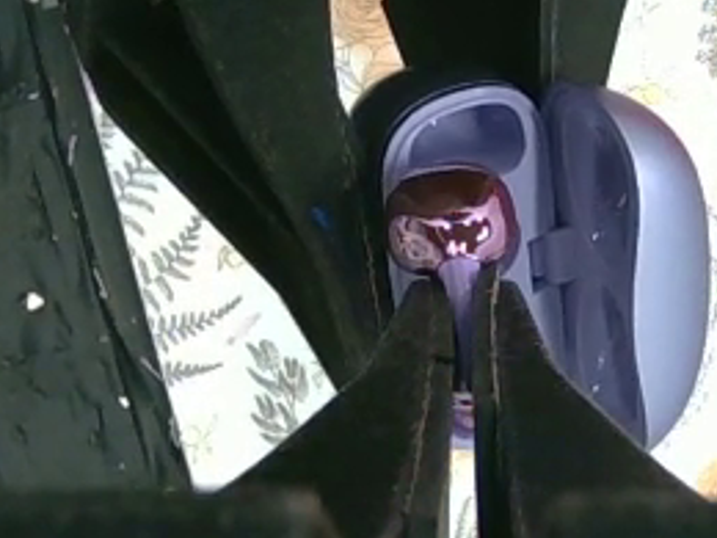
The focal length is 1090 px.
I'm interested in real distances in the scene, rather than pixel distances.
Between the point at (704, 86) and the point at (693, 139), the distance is 1.0 inches.
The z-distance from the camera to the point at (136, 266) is 17.0 inches.
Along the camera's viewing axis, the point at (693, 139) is 18.7 inches out.
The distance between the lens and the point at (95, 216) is 16.8 inches.
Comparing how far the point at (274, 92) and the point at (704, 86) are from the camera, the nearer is the point at (274, 92).
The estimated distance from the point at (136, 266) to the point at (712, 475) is 11.1 inches.
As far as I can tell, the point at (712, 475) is 20.1 inches from the camera.
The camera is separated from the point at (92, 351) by 17.2 inches.
